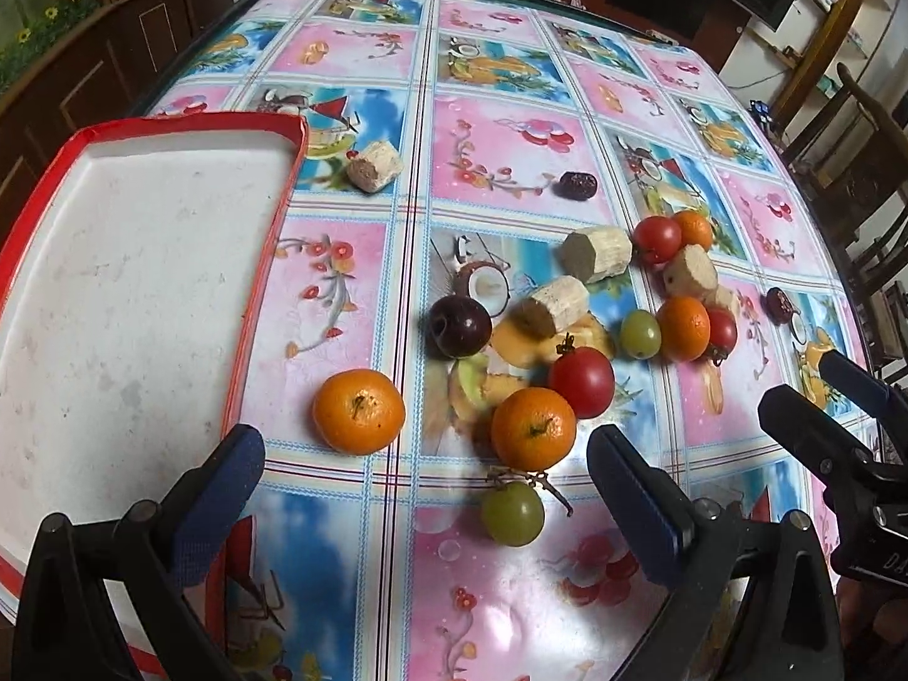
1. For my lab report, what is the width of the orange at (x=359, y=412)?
3.3 centimetres
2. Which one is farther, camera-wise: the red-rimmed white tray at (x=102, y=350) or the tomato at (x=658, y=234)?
The tomato
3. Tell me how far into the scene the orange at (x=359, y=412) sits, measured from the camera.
13.3 centimetres
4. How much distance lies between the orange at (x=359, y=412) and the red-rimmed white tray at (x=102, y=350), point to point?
14.4 centimetres
